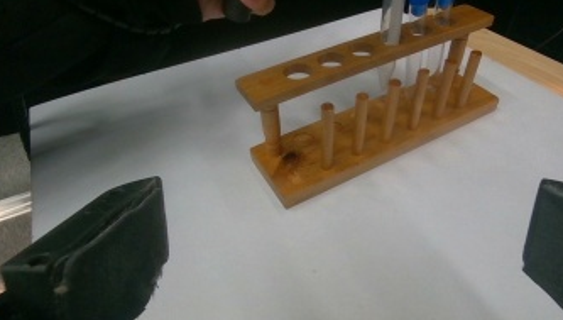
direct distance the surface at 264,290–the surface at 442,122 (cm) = 21.6
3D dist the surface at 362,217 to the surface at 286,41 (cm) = 31.3
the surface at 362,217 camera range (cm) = 27.8
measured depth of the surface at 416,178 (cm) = 30.1
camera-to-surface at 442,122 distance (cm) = 32.8
